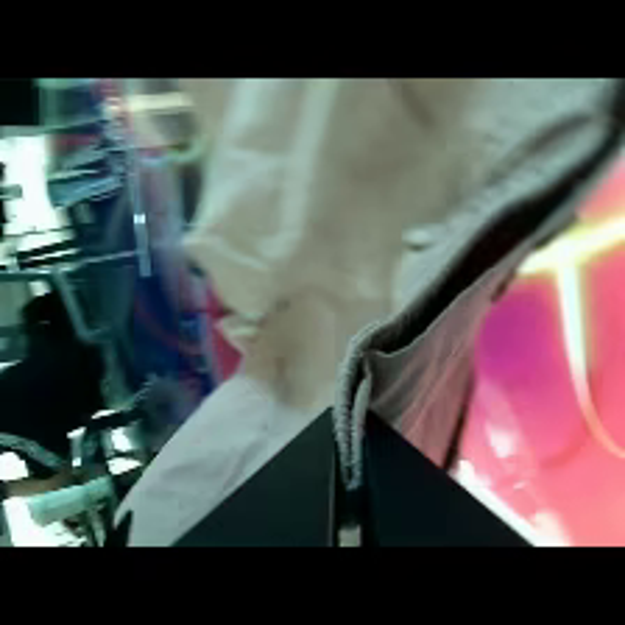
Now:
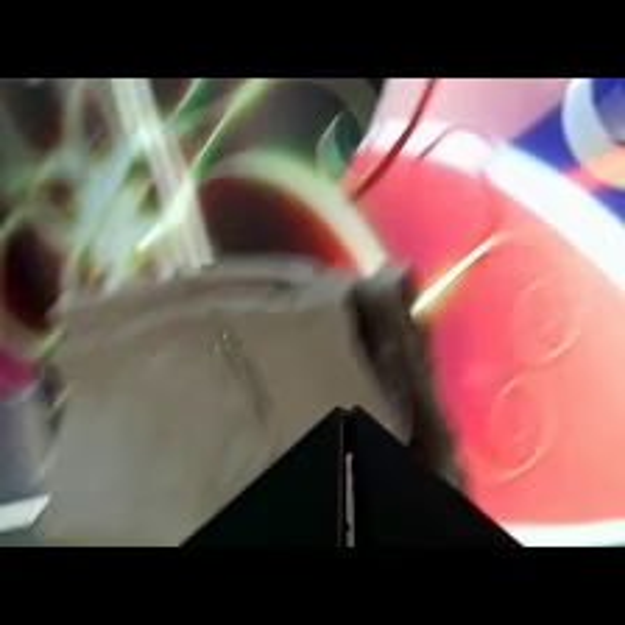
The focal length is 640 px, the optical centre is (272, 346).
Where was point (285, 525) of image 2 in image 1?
on the gripper
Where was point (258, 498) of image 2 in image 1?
on the gripper
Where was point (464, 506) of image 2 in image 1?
on the gripper
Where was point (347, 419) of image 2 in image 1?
on the gripper
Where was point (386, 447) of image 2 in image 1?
on the gripper
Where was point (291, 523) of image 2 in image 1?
on the gripper
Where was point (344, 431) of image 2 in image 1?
on the gripper
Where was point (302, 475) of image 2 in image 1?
on the gripper
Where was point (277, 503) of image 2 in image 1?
on the gripper
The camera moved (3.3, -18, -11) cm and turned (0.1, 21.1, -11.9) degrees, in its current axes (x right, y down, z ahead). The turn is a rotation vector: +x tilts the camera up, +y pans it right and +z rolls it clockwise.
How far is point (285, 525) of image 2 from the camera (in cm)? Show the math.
Match in image 1: it moves with the camera, so can't triangulate
Depth by eye ≈ 10.3 cm
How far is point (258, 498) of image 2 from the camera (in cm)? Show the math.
Match in image 1: it moves with the camera, so can't triangulate
Depth by eye ≈ 11.3 cm
